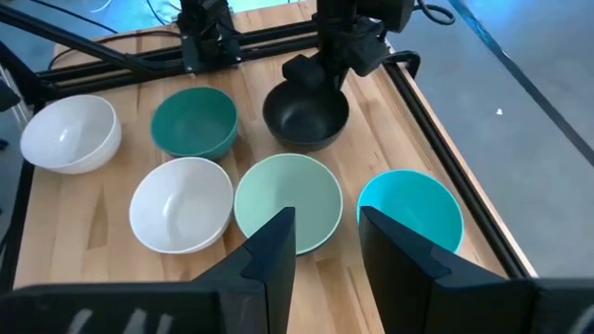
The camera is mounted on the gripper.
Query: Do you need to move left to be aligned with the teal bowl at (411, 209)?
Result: no
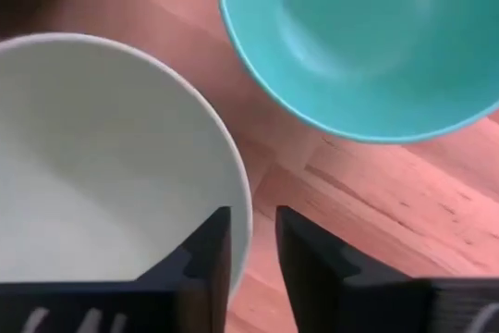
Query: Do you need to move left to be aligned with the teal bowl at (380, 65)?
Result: no
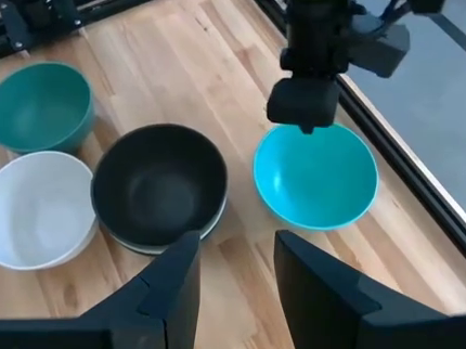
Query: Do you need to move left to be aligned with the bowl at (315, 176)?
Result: no
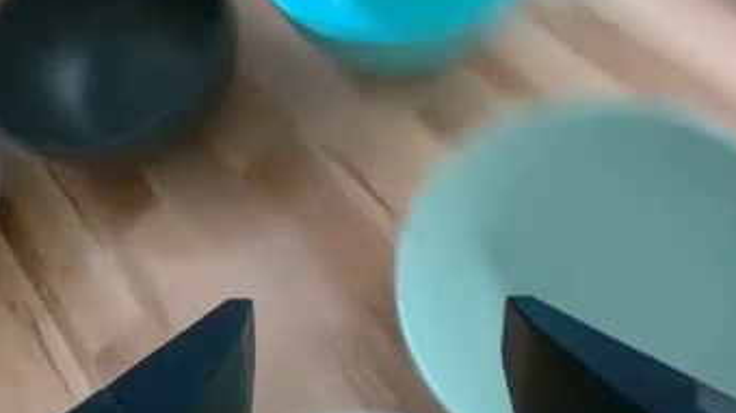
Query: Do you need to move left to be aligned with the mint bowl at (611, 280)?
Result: no
